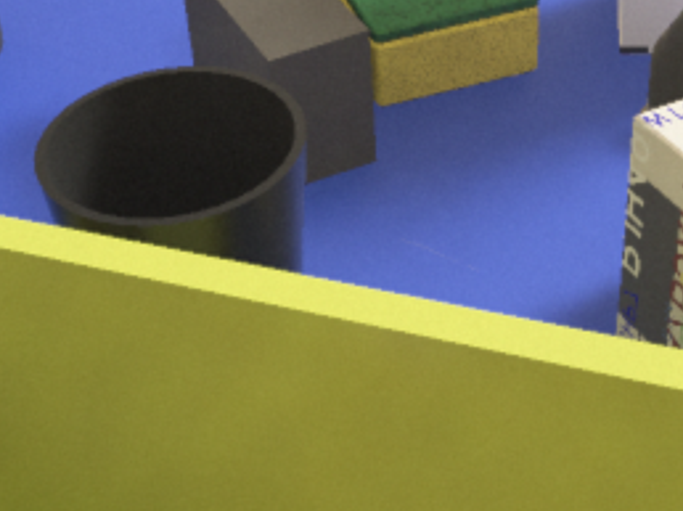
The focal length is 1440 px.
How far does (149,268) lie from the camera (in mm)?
343

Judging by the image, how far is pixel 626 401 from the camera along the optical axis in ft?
1.02

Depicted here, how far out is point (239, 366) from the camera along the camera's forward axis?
34.9cm

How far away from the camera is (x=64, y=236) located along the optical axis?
0.35 m

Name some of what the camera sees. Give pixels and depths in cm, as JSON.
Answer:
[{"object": "block", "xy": [284, 41], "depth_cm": 53.6}]

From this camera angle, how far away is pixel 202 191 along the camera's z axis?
44.6 centimetres

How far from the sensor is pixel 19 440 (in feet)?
1.33

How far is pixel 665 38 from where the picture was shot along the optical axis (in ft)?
1.44
